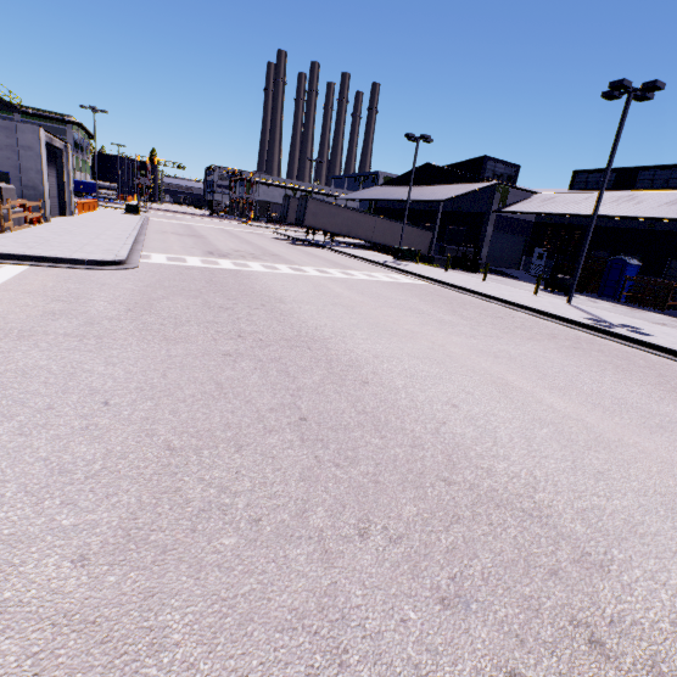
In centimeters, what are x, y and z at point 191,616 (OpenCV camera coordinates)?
(-95, 180, 257)

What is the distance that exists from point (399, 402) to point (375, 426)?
986 millimetres

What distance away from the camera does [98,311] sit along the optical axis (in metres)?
8.75

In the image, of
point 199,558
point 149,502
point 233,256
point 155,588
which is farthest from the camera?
point 233,256

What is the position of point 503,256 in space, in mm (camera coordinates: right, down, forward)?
(16840, -8382, 38833)

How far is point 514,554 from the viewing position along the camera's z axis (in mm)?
3360

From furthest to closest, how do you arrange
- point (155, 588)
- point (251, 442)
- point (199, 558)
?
point (251, 442) > point (199, 558) > point (155, 588)

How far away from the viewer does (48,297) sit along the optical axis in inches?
364

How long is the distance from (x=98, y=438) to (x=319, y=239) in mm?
46908

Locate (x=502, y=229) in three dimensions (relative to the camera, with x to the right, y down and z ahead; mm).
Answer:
(16109, -10701, 37435)

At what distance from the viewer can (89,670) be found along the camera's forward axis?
224cm

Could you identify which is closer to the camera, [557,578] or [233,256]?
[557,578]

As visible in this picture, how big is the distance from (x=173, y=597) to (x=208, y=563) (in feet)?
1.06

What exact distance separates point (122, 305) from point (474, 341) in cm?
892

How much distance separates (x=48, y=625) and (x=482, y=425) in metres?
5.10

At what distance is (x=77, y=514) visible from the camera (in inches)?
129

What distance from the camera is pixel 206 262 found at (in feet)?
59.4

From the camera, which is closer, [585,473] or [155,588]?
[155,588]

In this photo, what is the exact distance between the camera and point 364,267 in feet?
84.9

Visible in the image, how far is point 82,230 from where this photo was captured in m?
21.2

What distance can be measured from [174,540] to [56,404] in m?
2.83

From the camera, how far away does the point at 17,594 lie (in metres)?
2.61

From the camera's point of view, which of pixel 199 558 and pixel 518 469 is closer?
pixel 199 558
